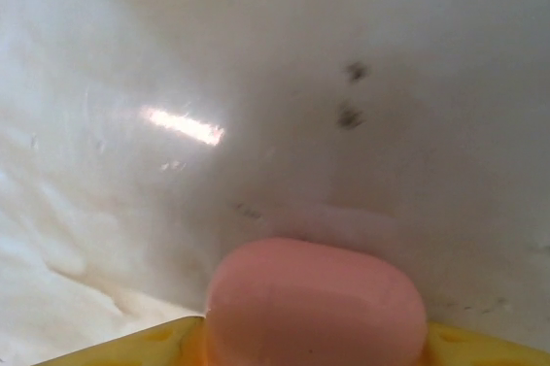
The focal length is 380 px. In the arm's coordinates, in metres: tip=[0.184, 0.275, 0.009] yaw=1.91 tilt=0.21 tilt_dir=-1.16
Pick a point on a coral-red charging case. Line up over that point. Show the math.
Coral-red charging case: at (316, 327)
Where the gripper would land: (307, 334)
Gap right in the image ≈ 0.003 m
Gap up in the image ≈ 0.016 m
Image right, in the arm's axes = (cos(yaw), sin(yaw)) = (cos(1.91), sin(1.91)) = (-0.333, 0.943)
Image up, in the arm's axes = (-sin(yaw), cos(yaw)) = (-0.943, -0.333)
Move = gap right × image right + gap up × image up = 0.003 × (-0.333, 0.943) + 0.016 × (-0.943, -0.333) = (-0.016, -0.002) m
Target = tip + move = (0.184, 0.275) + (-0.016, -0.002) = (0.168, 0.273) m
Distance to move = √((-0.016)² + (-0.002)²) = 0.016 m
Already lined up (within 0.02 m)? 0.016 < 0.02, so yes
